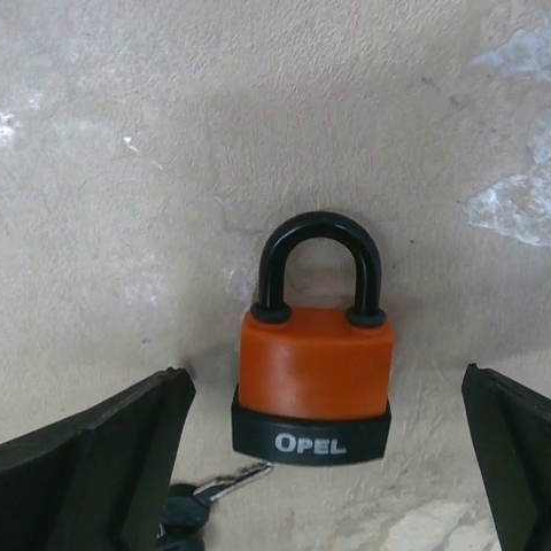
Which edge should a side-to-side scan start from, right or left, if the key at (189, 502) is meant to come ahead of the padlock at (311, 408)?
left
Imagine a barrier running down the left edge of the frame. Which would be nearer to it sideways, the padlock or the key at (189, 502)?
the key
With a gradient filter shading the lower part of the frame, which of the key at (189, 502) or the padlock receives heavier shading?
the key
